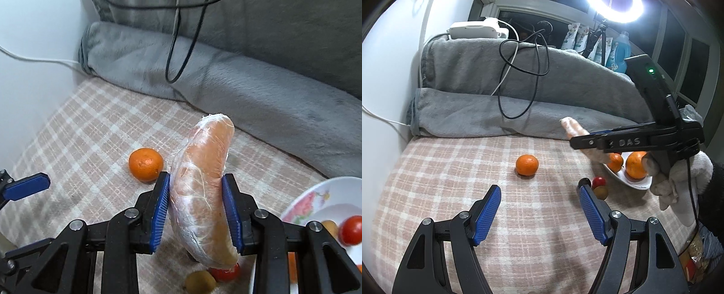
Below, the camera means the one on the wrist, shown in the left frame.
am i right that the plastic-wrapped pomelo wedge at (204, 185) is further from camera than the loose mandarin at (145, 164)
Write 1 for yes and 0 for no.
0
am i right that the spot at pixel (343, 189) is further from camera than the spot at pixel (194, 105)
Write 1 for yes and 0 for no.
0
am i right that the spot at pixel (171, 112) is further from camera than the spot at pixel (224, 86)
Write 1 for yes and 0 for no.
1
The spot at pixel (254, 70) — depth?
About 0.164 m from the camera.
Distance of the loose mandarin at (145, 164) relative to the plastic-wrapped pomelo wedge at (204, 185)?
Around 0.091 m, point to point.
